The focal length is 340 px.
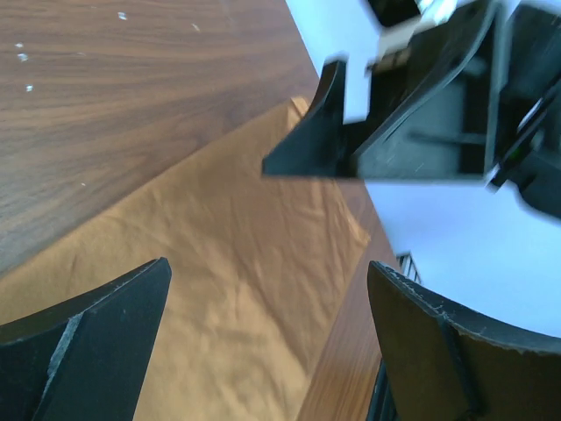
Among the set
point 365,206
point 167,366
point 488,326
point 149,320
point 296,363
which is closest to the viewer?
point 488,326

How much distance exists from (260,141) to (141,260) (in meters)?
0.197

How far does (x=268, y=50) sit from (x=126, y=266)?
0.346 m

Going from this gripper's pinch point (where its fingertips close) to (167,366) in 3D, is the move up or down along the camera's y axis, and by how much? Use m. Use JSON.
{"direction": "down", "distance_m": 0.074}

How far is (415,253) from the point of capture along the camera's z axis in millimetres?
693

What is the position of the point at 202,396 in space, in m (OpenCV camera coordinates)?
(-0.057, 0.125, 0.233)

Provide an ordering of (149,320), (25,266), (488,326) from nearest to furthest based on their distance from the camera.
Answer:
(488,326)
(149,320)
(25,266)

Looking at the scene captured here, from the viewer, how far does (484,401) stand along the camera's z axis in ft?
0.210

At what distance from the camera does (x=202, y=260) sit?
265 millimetres

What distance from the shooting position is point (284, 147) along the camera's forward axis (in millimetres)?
236

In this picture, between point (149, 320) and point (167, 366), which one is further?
point (167, 366)

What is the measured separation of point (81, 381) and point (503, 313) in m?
0.779

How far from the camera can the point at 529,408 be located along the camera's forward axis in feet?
0.183

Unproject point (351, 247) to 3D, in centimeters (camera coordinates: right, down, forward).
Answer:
(9.2, 4.9, 48.7)

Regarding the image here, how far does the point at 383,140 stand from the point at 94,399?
145mm

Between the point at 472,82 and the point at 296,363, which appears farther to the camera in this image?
the point at 296,363

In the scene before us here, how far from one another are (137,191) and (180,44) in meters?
0.158

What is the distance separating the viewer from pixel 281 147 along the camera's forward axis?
0.769 ft

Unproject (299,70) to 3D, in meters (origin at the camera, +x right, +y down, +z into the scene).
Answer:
(0.019, -0.212, 0.506)

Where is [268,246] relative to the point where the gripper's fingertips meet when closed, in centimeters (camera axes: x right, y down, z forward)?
(-0.9, 0.8, 18.9)

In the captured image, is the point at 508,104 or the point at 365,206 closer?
the point at 508,104

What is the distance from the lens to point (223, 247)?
0.287 meters

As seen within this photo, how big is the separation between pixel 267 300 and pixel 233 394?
8.5cm

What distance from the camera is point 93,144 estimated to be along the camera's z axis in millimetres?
218

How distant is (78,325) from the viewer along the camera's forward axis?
0.269ft

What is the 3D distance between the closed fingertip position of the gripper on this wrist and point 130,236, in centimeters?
11.9

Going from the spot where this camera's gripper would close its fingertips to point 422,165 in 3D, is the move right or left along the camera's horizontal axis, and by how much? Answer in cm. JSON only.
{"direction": "right", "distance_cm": 7.7}
